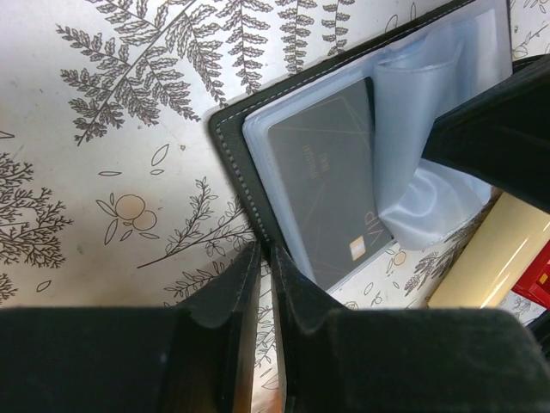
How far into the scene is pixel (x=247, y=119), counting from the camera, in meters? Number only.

0.124

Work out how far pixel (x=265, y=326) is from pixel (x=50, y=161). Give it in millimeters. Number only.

120

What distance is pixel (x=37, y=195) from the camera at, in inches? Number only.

4.3

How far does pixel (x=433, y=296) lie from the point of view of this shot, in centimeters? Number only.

21.6

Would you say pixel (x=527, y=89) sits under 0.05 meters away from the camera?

no

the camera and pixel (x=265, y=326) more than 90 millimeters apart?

yes

